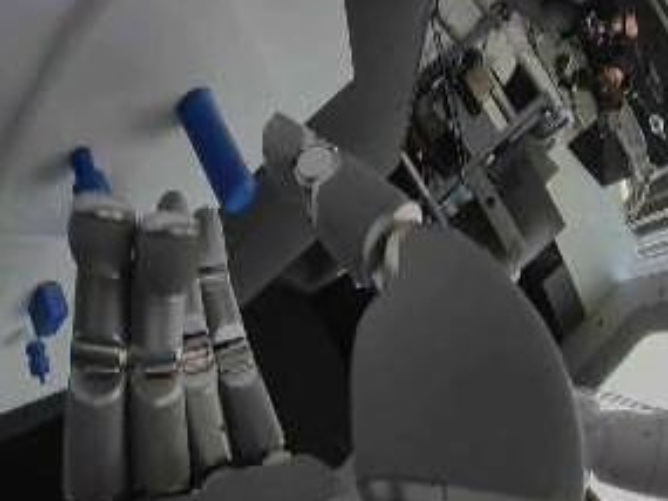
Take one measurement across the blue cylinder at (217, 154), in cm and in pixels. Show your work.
True size ~ 4.5 cm
Endpoints: (188, 94), (245, 209)
Apparent size = sqrt((245 - 188)**2 + (209 - 94)**2) = 128 px
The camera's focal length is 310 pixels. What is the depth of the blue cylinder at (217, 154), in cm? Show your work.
Depth = focal length * true size / apparent size = 310 * 4.5 / 128 = 10.9 cm
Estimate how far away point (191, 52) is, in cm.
10.2
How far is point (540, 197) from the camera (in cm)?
104.6
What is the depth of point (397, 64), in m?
0.224
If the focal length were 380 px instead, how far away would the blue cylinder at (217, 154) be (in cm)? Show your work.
Depth = focal length * true size / apparent size = 380 * 4.5 / 128 = 13.4 cm
